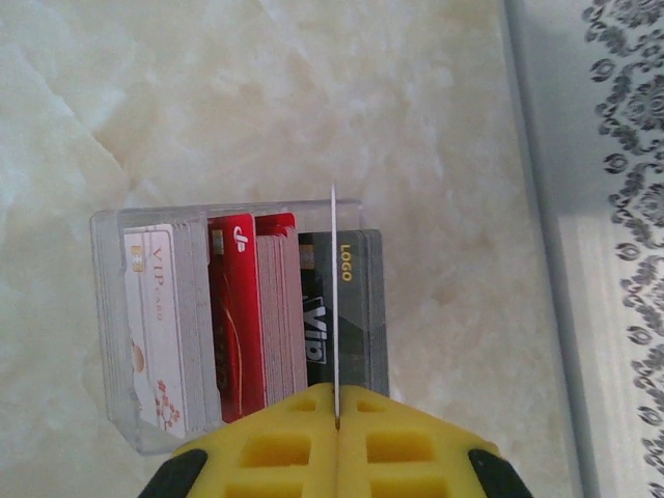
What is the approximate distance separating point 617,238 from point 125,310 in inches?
11.91

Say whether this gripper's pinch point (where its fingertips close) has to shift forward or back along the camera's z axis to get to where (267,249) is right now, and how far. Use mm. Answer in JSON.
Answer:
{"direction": "forward", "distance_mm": 68}

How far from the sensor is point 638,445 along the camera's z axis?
29.5 cm

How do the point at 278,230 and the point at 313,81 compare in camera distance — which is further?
the point at 313,81

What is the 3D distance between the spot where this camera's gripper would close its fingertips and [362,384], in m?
0.08

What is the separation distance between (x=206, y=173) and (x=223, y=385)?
0.358ft

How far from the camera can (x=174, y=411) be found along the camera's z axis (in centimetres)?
16.8

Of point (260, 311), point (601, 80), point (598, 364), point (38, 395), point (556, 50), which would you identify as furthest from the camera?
point (598, 364)

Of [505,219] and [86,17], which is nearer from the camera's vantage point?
[86,17]

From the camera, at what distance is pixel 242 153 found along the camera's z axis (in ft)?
0.73

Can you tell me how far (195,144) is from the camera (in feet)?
0.70

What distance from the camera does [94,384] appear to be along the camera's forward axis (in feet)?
0.66

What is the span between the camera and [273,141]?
0.23 m

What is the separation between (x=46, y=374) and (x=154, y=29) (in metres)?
0.18

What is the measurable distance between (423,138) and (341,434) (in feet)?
0.74

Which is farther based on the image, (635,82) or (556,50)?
(556,50)

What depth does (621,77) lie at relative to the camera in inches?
9.70

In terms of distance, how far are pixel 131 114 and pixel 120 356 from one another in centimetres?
12.0

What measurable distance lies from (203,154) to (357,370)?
136mm

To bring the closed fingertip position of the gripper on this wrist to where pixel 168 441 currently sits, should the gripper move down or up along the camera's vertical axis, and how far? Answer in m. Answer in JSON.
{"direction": "down", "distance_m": 0.047}

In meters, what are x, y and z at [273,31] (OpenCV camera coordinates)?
(-0.033, -0.124, 0.226)

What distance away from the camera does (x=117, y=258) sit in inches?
7.35

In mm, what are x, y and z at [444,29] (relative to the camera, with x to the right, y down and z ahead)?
(73, -146, 264)

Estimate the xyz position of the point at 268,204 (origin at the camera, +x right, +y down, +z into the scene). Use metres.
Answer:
(-0.035, -0.027, 0.226)

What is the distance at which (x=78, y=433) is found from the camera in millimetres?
200

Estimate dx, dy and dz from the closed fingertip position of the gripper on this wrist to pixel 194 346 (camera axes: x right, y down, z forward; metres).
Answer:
(-0.056, 0.002, 0.071)

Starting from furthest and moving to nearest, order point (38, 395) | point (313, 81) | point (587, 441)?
point (587, 441), point (313, 81), point (38, 395)
